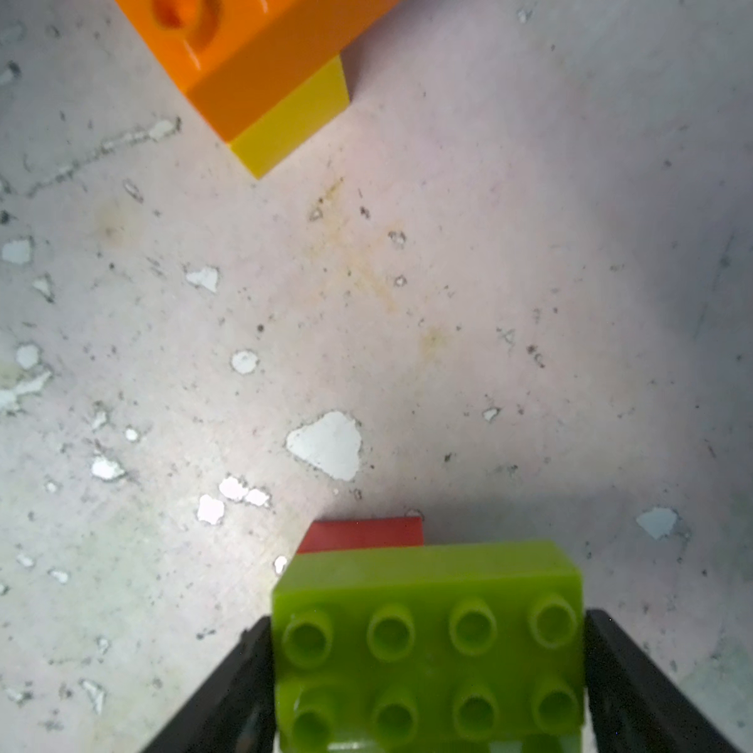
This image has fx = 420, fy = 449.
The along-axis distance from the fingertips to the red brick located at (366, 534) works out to 25 mm.
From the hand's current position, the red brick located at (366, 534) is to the left.
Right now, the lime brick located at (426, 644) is 10 mm from the gripper tips.
